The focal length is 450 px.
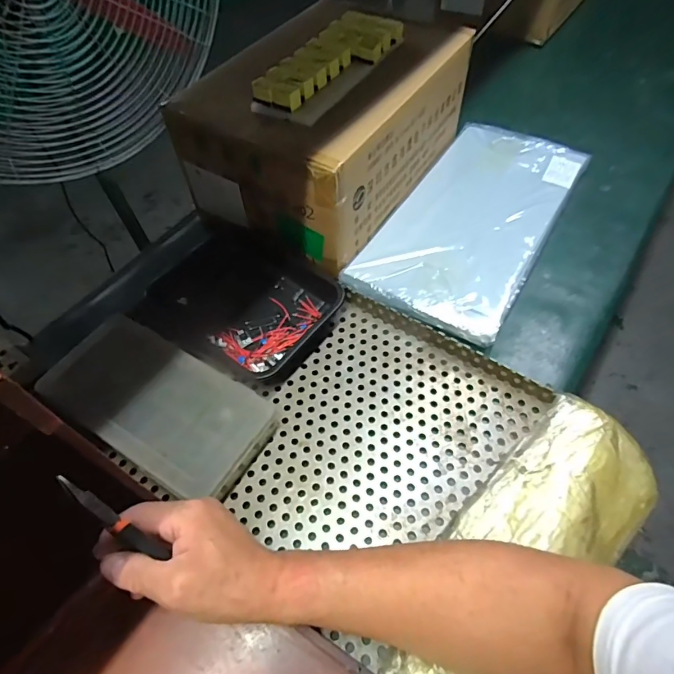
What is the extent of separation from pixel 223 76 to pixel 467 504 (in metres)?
0.673

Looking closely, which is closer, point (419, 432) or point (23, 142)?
point (419, 432)

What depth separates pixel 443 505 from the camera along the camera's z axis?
44.8 centimetres

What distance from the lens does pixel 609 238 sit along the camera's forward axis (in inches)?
26.78

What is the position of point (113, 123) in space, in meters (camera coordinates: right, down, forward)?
(-0.566, -0.540, 1.159)

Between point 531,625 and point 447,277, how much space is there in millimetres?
404

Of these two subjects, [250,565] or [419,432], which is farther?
[419,432]

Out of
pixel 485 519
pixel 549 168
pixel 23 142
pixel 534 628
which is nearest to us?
pixel 534 628

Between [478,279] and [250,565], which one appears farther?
[478,279]

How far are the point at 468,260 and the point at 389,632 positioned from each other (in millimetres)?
453

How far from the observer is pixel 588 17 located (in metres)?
1.144

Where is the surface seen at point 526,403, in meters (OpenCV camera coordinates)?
(0.214, 0.076, 0.507)

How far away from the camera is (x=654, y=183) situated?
2.676 feet

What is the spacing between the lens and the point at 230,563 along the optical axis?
317mm

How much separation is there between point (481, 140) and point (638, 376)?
130.6 cm

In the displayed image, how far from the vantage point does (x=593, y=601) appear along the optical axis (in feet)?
0.973

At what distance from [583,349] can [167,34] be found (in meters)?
1.132

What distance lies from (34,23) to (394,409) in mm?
1050

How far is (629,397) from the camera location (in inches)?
56.91

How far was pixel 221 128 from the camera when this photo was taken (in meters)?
0.569

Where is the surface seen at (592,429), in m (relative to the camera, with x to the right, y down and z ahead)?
(0.258, 0.094, 0.449)

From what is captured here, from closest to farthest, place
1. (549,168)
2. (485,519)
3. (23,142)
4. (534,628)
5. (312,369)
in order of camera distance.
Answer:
(534,628), (485,519), (312,369), (549,168), (23,142)

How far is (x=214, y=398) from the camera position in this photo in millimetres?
487
